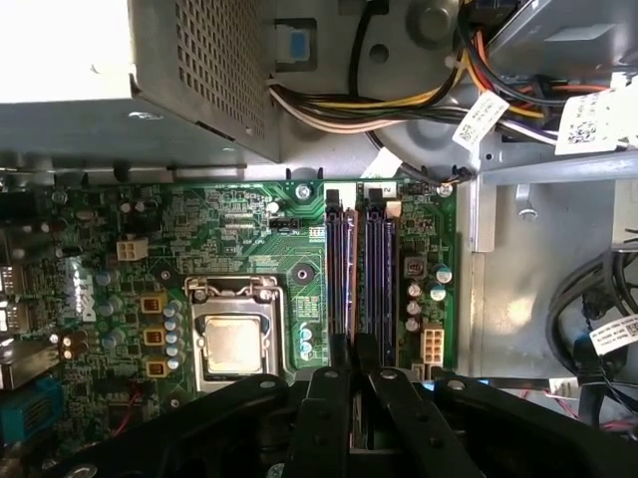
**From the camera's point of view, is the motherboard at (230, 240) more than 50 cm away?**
no

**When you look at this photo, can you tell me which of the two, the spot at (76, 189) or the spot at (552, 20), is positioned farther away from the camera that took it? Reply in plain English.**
the spot at (76, 189)

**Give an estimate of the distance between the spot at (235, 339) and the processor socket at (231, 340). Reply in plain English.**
approx 0.2 cm

